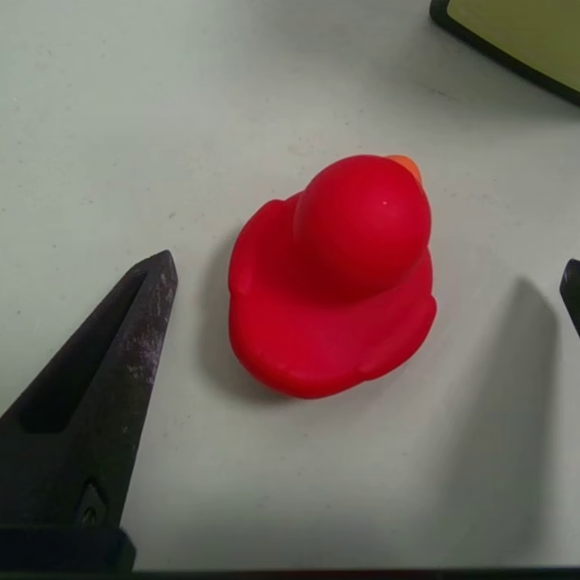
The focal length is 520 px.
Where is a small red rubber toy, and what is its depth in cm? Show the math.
Location: (332, 300)
Opposite edges: (323, 170), (337, 392)
Size in the image = sqrt((337 - 323)**2 + (392 - 170)**2) = 222 px
Real size ~ 4.3 cm
Depth = focal length * real size / size in the image = 520 * 4.3 / 222 = 10.1 cm
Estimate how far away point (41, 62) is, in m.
0.138
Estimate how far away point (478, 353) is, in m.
0.127
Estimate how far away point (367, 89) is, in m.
0.144
